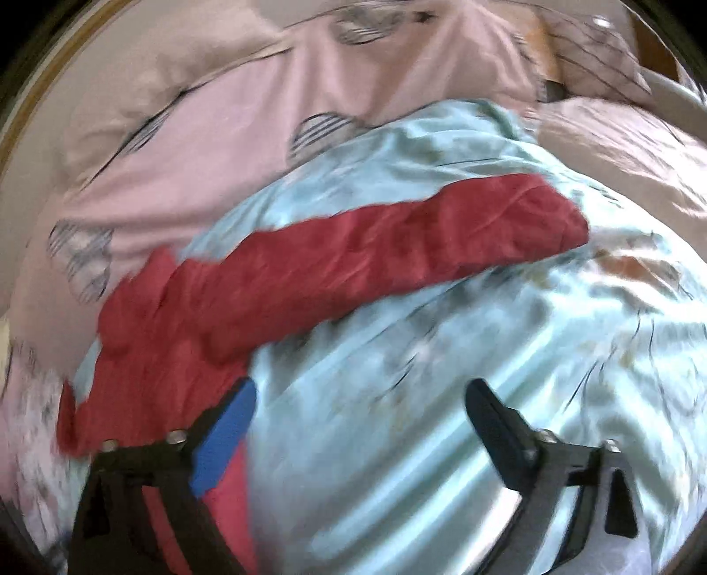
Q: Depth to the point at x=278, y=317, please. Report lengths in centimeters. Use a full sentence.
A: In this image, the depth of the point at x=278, y=317 is roughly 25.6 centimeters.
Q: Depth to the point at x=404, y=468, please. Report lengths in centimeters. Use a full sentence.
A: In this image, the depth of the point at x=404, y=468 is roughly 15.8 centimeters.
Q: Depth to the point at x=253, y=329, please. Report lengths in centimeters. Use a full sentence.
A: In this image, the depth of the point at x=253, y=329 is roughly 26.2 centimeters.
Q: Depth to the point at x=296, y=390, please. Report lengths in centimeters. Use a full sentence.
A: In this image, the depth of the point at x=296, y=390 is roughly 24.2 centimeters.
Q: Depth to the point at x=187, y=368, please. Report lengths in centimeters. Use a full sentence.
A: In this image, the depth of the point at x=187, y=368 is roughly 28.6 centimeters.
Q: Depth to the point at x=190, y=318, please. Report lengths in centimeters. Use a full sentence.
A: In this image, the depth of the point at x=190, y=318 is roughly 32.5 centimeters.
